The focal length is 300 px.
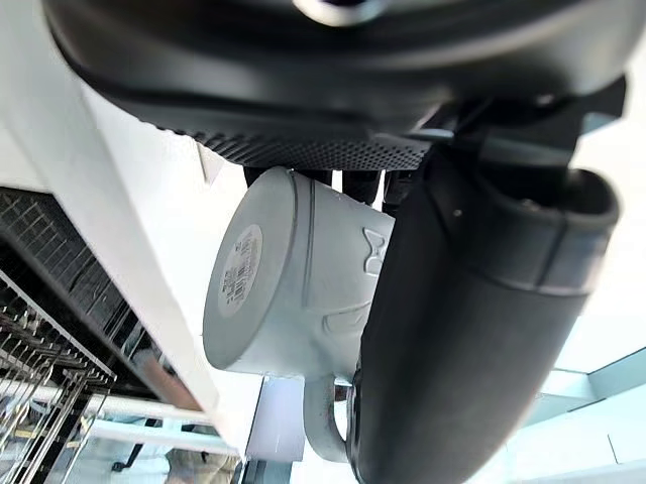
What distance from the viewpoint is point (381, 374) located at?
63mm

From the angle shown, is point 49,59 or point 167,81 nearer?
point 167,81

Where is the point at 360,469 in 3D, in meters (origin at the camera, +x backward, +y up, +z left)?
(-0.074, -0.053, -0.005)

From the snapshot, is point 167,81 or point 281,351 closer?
point 167,81

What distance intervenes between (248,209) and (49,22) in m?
0.064

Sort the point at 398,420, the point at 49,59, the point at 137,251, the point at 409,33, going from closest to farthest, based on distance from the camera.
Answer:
the point at 409,33
the point at 398,420
the point at 49,59
the point at 137,251

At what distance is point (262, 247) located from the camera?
0.089 m

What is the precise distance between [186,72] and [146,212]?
173 millimetres

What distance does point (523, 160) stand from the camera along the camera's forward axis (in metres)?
0.046

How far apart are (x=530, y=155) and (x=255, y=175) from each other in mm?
88

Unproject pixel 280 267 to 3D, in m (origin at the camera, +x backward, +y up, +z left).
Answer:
(-0.079, -0.003, 0.016)

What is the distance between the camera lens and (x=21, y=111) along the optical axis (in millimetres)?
123

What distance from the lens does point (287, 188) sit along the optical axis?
88mm

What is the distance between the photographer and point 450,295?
0.049 meters

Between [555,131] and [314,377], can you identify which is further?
[314,377]

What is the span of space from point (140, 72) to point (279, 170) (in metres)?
0.050

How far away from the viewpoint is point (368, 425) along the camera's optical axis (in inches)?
2.68

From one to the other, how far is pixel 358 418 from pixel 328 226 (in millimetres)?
51

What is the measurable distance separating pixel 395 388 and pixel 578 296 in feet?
0.117

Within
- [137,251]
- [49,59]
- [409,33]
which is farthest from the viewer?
[137,251]

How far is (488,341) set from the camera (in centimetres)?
5.0

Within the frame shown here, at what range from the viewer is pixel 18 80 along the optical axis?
11.3 centimetres

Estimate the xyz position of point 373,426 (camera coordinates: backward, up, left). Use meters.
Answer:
(-0.067, -0.038, -0.008)
